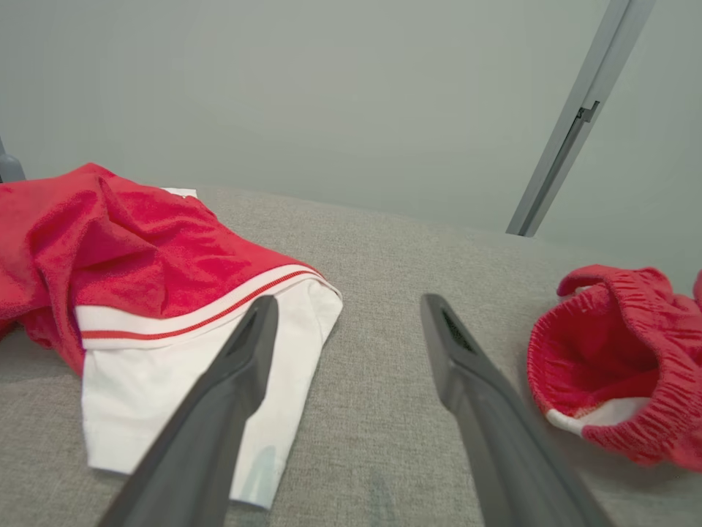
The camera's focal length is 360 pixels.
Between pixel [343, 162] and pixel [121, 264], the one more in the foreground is pixel [121, 264].
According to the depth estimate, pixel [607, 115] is 0.60 metres from the camera.
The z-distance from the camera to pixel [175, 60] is 0.56 metres.
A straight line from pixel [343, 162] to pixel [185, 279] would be 0.49 metres long.
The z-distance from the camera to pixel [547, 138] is 0.62 metres.
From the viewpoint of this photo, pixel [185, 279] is 0.20 metres away.
